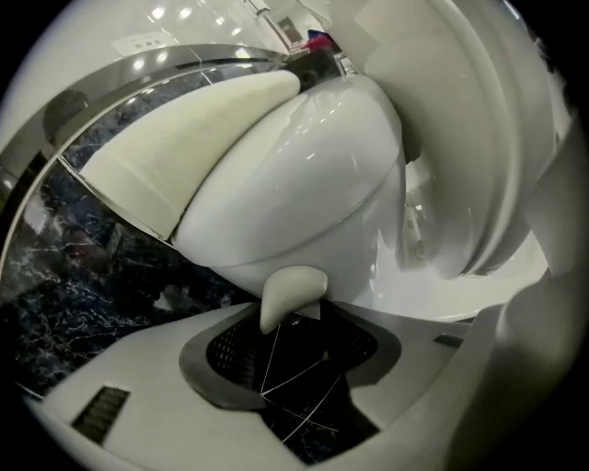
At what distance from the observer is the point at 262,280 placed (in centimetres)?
10.4

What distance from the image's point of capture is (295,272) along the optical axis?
0.330 ft

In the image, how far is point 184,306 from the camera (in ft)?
0.377

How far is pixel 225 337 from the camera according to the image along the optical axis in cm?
6.4

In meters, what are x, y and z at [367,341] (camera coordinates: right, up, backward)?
(0.040, -0.059, -0.059)

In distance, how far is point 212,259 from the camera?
0.100m

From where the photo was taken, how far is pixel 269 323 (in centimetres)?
9.9

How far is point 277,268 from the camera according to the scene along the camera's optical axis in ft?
0.329

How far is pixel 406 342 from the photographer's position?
4.4 centimetres

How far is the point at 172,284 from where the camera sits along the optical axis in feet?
0.357
